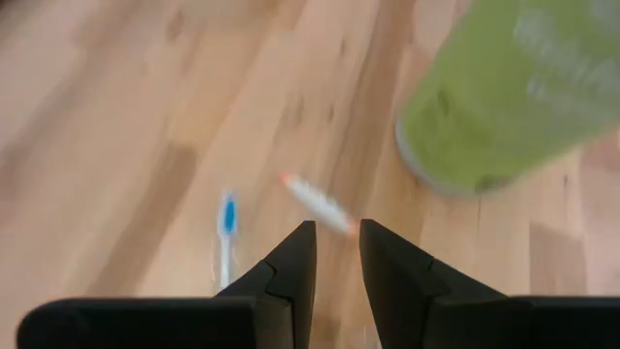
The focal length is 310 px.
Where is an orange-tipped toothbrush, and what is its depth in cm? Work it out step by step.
Position in the image: (315, 202)
Endpoints: (311, 214), (325, 193)
Span in pixels = √((325 - 311)² + (214 - 193)²) = 25 px
Actual span ≈ 1.9 cm
Distance from the camera = focal length × actual span / span in pixels = 310 × 1.9 / 25 = 23.6 cm
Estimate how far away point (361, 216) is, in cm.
23.8
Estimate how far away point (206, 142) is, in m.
0.246
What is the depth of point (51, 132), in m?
0.233
